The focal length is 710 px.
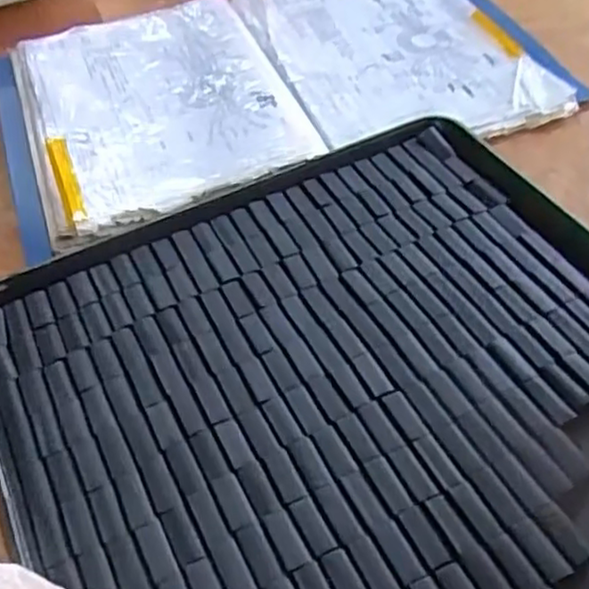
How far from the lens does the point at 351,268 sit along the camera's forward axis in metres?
0.470

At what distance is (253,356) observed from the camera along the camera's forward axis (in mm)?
428

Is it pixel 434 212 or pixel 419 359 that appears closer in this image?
pixel 419 359

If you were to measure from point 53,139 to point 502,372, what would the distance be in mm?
404

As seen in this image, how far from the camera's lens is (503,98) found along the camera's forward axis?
59.4 cm

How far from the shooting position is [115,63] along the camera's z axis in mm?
663

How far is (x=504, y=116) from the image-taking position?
582 millimetres

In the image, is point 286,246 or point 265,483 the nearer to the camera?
point 265,483

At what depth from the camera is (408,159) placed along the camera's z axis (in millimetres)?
542

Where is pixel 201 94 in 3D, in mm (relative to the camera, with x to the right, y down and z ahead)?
(-81, -173, 617)

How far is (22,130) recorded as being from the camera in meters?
0.621

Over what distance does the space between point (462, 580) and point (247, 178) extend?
0.321m

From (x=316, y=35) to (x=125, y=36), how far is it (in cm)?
18.7

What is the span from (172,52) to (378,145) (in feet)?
0.808

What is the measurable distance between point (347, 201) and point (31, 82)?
325 millimetres

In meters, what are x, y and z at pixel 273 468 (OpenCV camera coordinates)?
(-0.012, 0.094, 0.381)

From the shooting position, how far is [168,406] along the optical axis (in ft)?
1.345

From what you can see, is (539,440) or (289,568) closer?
(289,568)

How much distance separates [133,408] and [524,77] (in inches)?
17.00

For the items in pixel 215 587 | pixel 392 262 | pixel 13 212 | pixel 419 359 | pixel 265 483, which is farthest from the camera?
pixel 13 212

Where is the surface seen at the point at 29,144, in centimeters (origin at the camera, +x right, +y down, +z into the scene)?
(-22.3, -12.6, 59.5)

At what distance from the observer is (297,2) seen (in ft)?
2.390

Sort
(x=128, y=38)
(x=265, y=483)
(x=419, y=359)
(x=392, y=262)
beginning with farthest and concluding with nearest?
(x=128, y=38) → (x=392, y=262) → (x=419, y=359) → (x=265, y=483)
